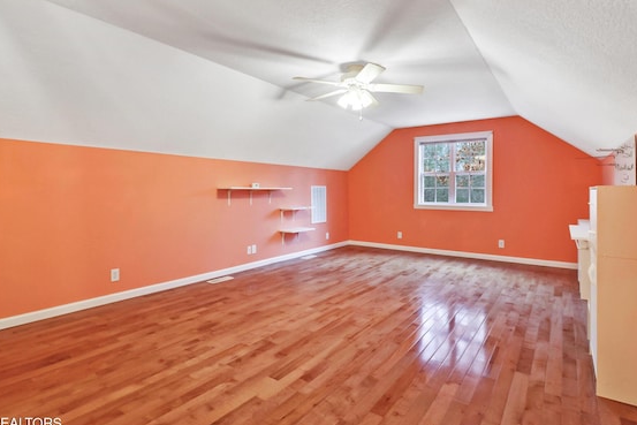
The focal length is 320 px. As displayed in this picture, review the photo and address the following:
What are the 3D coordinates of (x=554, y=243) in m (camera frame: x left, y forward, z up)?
(-3.84, 5.17, -0.50)

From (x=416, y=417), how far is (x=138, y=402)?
165 centimetres

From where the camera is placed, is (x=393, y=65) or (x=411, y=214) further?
(x=411, y=214)

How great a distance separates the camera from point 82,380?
7.48ft

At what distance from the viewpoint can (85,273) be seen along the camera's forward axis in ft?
11.9

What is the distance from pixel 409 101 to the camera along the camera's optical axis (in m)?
4.65

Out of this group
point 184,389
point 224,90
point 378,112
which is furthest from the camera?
point 378,112

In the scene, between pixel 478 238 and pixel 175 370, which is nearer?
pixel 175 370

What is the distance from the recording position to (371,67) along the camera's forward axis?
282cm

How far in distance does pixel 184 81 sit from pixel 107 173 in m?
1.43

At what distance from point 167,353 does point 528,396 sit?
2576mm

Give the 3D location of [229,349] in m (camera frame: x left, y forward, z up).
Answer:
(0.72, 2.68, -1.11)

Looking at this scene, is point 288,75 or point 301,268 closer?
point 288,75

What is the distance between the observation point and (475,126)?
18.9 ft

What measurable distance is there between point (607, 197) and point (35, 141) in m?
4.86

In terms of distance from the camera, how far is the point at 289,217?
606 cm

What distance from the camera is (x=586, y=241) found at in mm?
2784

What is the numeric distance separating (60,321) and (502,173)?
6.46 m

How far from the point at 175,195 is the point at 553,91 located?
4.36 m

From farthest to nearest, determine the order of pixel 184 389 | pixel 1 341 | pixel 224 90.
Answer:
pixel 224 90
pixel 1 341
pixel 184 389

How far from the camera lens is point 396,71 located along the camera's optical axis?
11.4 ft

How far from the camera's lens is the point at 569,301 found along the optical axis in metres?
3.66

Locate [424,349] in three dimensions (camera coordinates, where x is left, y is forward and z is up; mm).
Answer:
(-866, 2649, -1109)
